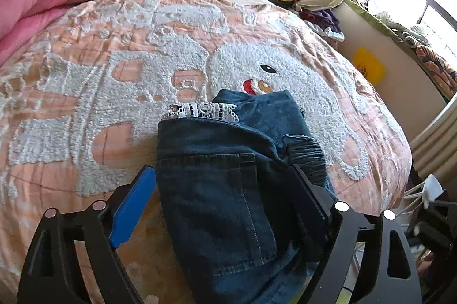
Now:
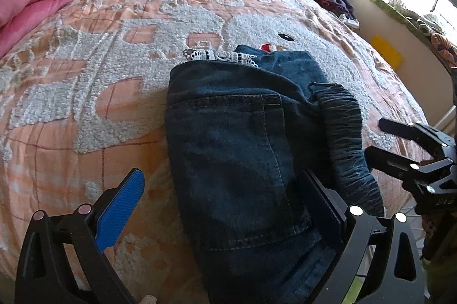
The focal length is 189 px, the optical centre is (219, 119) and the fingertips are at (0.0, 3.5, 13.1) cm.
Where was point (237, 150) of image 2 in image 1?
[217, 203]
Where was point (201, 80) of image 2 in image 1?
[186, 139]
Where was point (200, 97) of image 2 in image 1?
[185, 155]
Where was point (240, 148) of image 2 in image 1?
[219, 202]
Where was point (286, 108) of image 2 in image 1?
[259, 165]
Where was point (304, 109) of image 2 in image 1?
[275, 165]
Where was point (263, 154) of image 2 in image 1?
[238, 206]
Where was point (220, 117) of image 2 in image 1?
[203, 175]
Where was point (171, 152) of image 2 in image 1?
[162, 200]
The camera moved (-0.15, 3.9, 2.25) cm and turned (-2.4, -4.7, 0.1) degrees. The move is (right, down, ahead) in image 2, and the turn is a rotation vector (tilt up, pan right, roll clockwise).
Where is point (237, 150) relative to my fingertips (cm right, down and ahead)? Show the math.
Match in image 1: (217, 203)
Lens distortion: too large to triangulate
Depth by eye ≈ 11.3 cm
Right of the camera = (x − centre x) × depth ÷ focal length = (237 − 219) × 11.3 ÷ 189 = 1.1 cm
Down from the camera = (y − centre y) × depth ÷ focal length = (150 − 119) × 11.3 ÷ 189 = 1.9 cm
From the fingertips = (right, down, depth) − fingertips = (1.1, 1.9, 11.3) − (0.0, 3.5, 13.1) = (1.1, -1.6, -1.8) cm
Would the fingertips close on that exact spot? no
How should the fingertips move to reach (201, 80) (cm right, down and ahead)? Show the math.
Match in image 1: (186, 139)
Lens distortion: small
Without the rotation = (186, 139) rotated by (2.4, 4.7, -0.1) degrees = (202, 131)
Disparity in y = 131 − 80 = 51 px
Pixels from centre = 131 − 119 = 12 px
Depth = (focal length × move down − pixels from centre × move ahead) ÷ disparity = (189 × 3.9 − 12 × 2.25) ÷ 51 = (737.1 − 27) ÷ 51 = 710.1 ÷ 51 = 13.9 cm
Right of the camera = (x − centre x) × depth ÷ focal length = (201 − 219) × 13.9 ÷ 189 = -1.3 cm
Down from the camera = (y − centre y) × depth ÷ focal length = (80 − 119) × 13.9 ÷ 189 = -2.9 cm
From the fingertips = (right, down, depth) − fingertips = (-1.3, -2.9, 13.9) − (0.0, 3.5, 13.1) = (-1.3, -6.4, 0.8) cm
Would the fingertips close on that exact spot? no
